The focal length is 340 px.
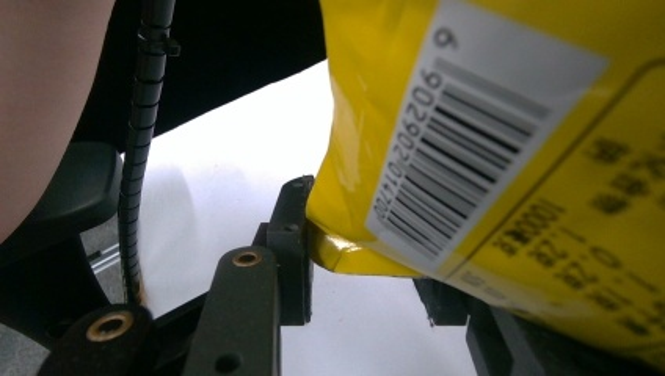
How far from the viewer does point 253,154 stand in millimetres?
317

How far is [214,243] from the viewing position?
0.258 m

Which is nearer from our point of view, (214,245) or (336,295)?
(336,295)

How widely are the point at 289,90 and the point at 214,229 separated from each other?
184mm

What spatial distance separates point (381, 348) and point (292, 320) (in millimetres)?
121

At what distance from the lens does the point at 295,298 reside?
0.085 meters

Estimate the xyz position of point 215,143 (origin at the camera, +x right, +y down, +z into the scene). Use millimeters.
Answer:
(-116, -44, 340)

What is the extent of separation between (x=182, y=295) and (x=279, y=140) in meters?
0.158

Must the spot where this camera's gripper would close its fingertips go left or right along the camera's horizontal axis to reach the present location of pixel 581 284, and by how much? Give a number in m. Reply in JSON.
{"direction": "right", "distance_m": 0.032}

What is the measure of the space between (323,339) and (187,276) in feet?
0.367

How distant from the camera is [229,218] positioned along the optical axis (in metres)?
0.271

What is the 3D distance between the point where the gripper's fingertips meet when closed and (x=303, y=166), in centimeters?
18.6

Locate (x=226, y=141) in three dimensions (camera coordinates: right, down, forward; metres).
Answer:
(-0.104, -0.045, 0.338)

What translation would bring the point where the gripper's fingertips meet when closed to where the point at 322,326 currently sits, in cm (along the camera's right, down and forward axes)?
(-1.4, 7.6, 9.0)

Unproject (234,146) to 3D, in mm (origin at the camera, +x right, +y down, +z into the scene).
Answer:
(-94, -40, 330)

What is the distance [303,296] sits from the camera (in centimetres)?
8.6

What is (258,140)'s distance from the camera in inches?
12.97

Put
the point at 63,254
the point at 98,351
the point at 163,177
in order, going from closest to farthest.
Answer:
the point at 98,351 < the point at 63,254 < the point at 163,177

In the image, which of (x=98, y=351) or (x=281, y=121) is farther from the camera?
(x=281, y=121)

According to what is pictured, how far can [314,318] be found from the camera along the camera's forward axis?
0.206 m

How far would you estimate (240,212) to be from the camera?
0.274 meters

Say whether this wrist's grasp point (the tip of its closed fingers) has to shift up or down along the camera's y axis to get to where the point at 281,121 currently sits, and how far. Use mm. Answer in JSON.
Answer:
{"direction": "up", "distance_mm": 73}

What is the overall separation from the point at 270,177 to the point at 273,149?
35 millimetres

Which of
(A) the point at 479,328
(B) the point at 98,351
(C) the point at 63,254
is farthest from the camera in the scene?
(C) the point at 63,254

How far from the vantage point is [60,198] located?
217 millimetres

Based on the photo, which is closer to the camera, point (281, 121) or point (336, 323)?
point (336, 323)

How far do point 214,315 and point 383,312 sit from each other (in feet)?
0.524
